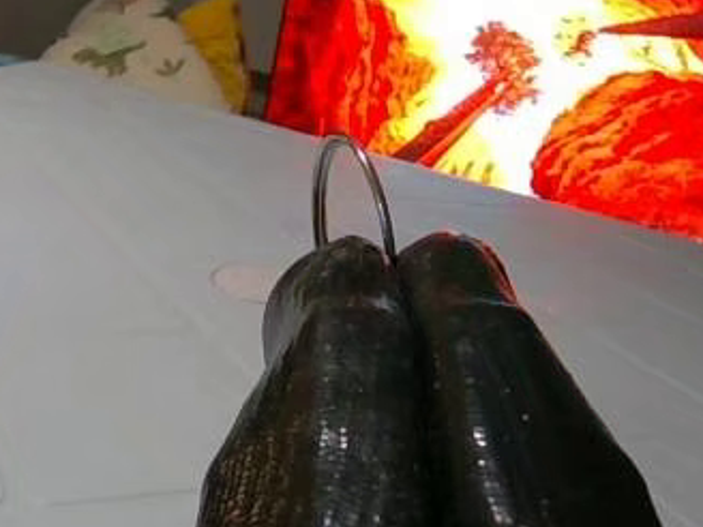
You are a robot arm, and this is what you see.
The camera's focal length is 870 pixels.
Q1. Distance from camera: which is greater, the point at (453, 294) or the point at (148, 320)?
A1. the point at (148, 320)

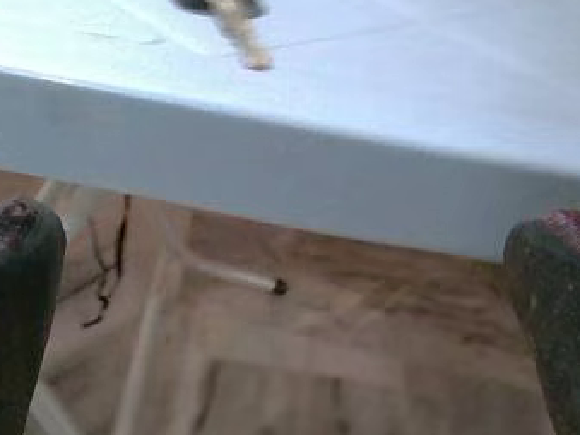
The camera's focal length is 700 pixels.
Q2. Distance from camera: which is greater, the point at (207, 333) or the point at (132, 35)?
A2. the point at (207, 333)

